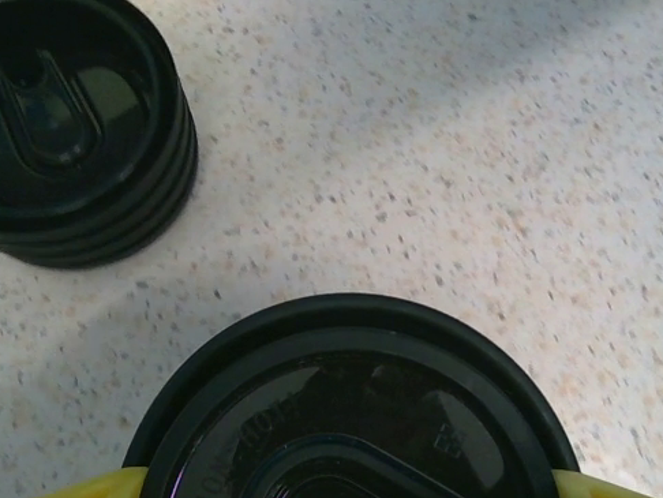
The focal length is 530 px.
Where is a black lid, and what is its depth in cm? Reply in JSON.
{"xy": [349, 479], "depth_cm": 8.9}
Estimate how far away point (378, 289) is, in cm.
20.5
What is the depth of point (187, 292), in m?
0.20
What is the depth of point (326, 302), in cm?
10.3
